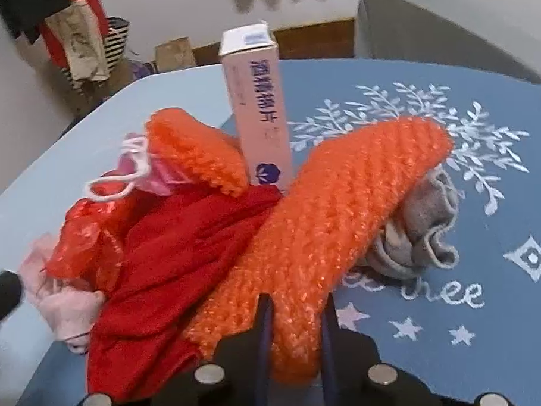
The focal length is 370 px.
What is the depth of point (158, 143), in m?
0.163
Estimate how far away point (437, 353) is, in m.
0.150
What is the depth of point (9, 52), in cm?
102.3
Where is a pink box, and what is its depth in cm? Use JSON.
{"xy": [249, 48], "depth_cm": 18.2}
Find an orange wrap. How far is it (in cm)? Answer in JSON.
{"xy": [202, 150], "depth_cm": 18.5}
